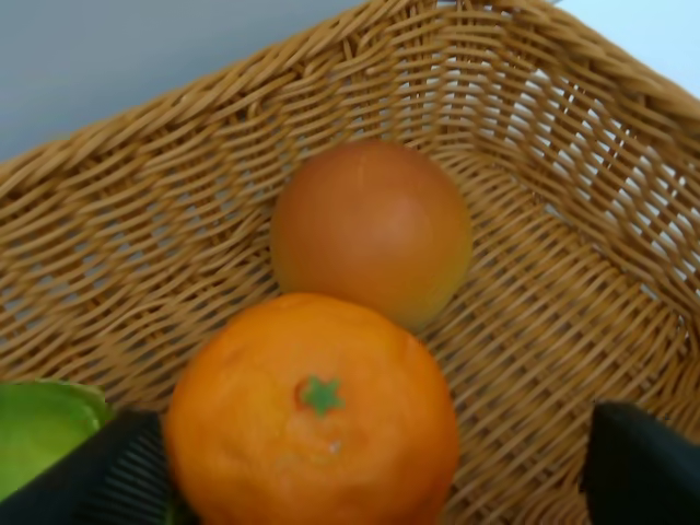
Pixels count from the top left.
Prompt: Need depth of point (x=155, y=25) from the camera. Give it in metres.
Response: 0.281 metres

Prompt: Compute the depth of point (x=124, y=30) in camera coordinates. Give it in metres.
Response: 0.276 metres

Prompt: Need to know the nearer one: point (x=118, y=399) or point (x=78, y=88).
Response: point (x=118, y=399)

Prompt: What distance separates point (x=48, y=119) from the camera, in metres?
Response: 0.288 metres

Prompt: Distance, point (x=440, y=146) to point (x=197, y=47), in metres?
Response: 0.118 metres

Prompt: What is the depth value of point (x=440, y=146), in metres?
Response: 0.308 metres

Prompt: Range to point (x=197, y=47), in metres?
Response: 0.300 metres

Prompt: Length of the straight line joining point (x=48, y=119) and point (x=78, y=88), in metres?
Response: 0.019 metres

